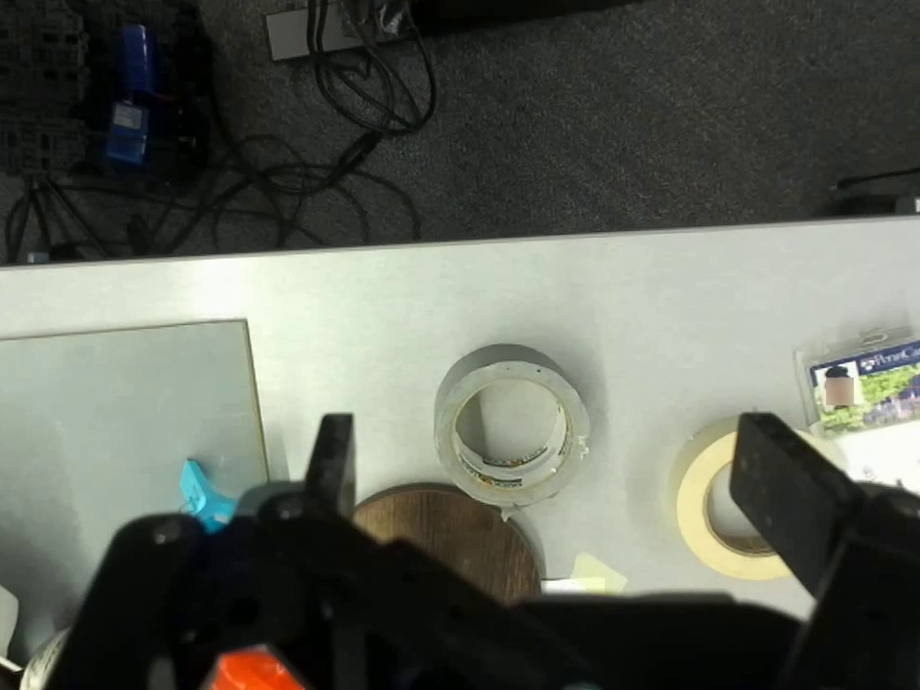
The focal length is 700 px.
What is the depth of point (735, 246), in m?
0.486
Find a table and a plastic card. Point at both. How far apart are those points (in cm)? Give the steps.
Table: pixel (355, 374), depth ≈ 52.2 cm
Plastic card: pixel (886, 378), depth ≈ 48.6 cm
Gap in the image plane ≈ 37.0 cm
Depth gap = 52.2 - 48.6 = 3.6 cm
Distance = √(gap in the image plane² + depth gap²) = √(37.0² + 3.6²) = 37.2 cm
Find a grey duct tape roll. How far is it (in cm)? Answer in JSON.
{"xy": [575, 432], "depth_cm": 46.9}
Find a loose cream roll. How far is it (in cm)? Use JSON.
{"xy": [693, 509], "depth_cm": 50.2}
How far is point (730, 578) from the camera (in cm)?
53.5
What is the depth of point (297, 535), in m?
0.109
